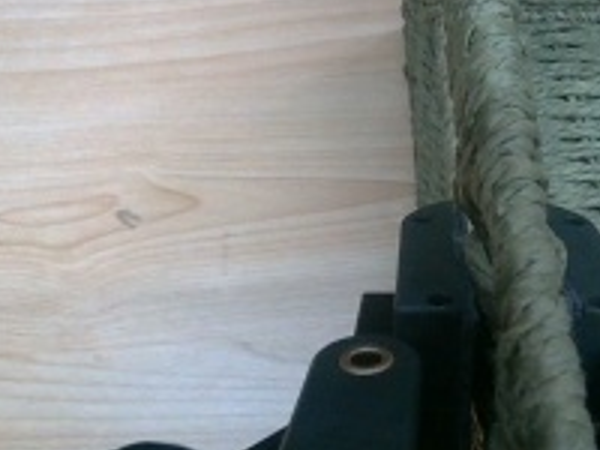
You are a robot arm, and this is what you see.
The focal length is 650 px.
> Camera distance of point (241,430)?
Roughly 17.0 centimetres.
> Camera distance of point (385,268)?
Roughly 19.1 centimetres.
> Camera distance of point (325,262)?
Roughly 19.5 centimetres.
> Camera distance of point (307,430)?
Roughly 6.4 centimetres.
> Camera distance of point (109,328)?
Roughly 19.4 centimetres.
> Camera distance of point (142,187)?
Roughly 22.2 centimetres.
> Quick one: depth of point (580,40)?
The camera is 22.5 centimetres from point (580,40).
